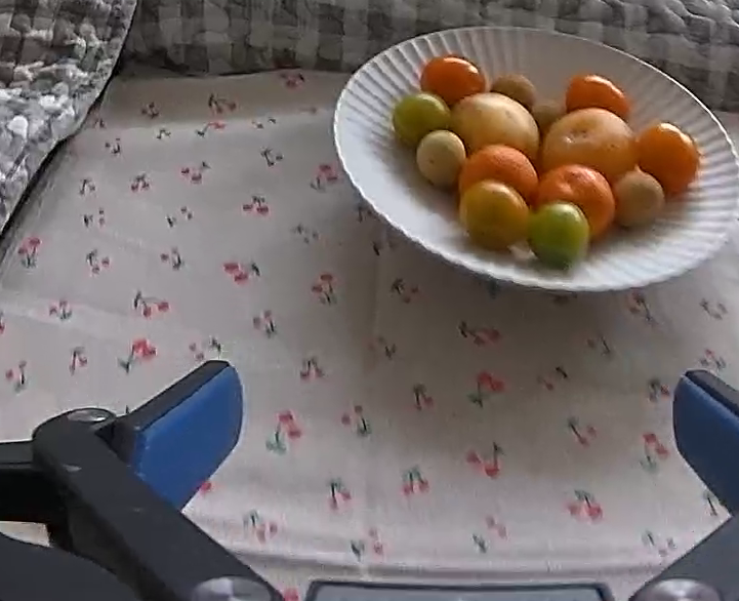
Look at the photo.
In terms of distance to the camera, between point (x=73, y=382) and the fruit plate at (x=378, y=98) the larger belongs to the fruit plate at (x=378, y=98).
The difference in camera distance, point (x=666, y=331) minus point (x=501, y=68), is -8.7 cm.
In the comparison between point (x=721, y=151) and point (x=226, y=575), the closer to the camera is point (x=226, y=575).
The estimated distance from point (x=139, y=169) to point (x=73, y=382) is 13.8 cm.
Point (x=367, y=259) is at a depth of 37.0 cm.
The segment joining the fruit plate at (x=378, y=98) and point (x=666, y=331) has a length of 19.2 cm.
